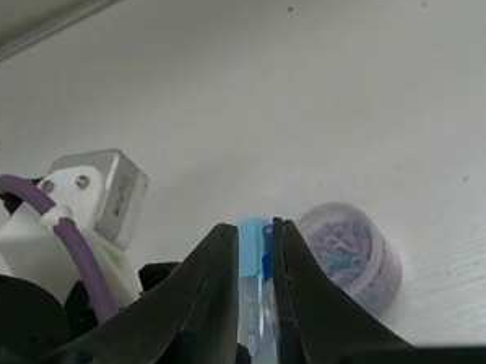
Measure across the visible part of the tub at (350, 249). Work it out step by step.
Physical size ≈ 7.3 cm
Opposite edges: (311, 209), (396, 294)
Size in the image = √((396 - 311)² + (294 - 209)²) = 120 px
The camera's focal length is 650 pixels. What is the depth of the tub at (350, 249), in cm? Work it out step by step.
Depth = focal length × physical size / size in the image = 650 × 7.3 / 120 = 39.5 cm
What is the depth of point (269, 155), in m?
0.490
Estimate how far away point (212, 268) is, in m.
0.111
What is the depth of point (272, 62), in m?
0.532
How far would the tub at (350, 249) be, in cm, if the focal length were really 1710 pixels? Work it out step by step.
Depth = focal length × physical size / size in the image = 1710 × 7.3 / 120 = 104.0 cm
